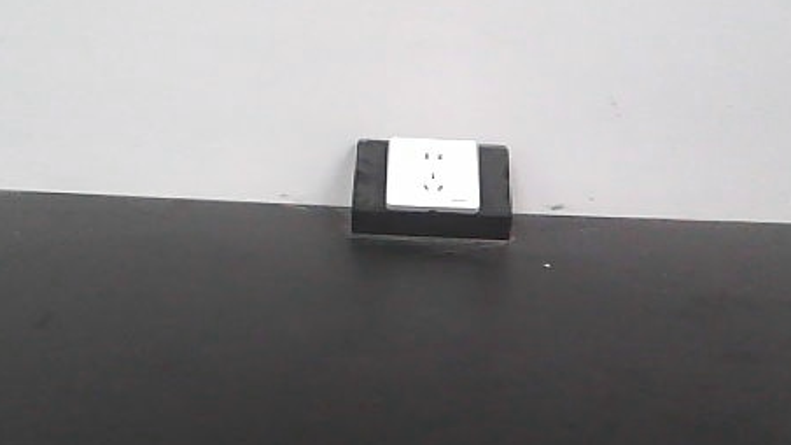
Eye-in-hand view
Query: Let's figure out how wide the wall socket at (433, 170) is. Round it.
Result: 8 cm
